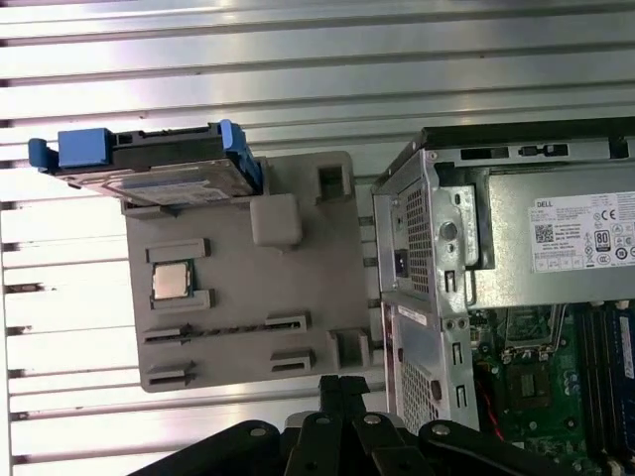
Q: Panning which way, left or right, would bring the disk at pixel 149,164 through the centre of the view before it exits?
A: left
B: right
A: A
Q: If you swept your eyes up from the bottom edge of the picture, which of the disk at pixel 149,164 or the small square chip at pixel 171,282 would you come to first?
A: the disk
B: the small square chip
A: B
Q: To crop the disk at pixel 149,164 out of the photo while keeping the small square chip at pixel 171,282, which edge should you trim from: top or bottom?
A: bottom
B: top
A: B
Q: Would the disk at pixel 149,164 lead if the small square chip at pixel 171,282 and the disk at pixel 149,164 got reeled in toward the camera together?
A: yes
B: no
A: A
